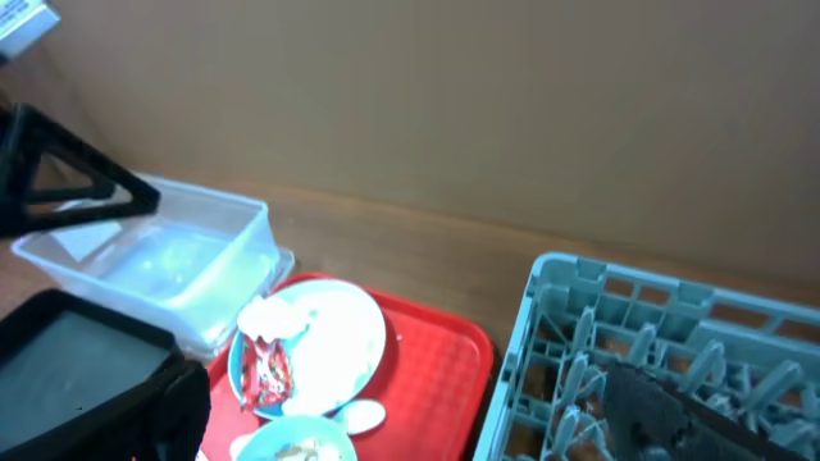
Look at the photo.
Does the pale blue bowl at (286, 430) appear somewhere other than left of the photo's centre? no
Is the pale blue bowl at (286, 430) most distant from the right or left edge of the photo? right
